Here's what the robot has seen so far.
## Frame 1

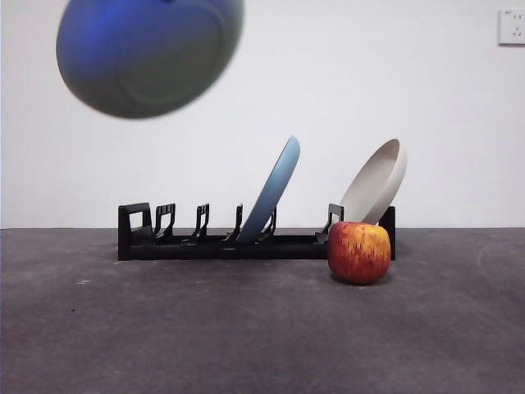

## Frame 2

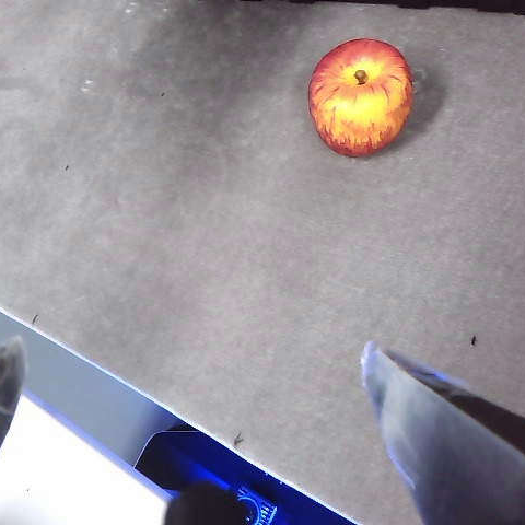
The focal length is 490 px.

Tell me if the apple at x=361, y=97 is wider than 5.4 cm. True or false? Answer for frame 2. true
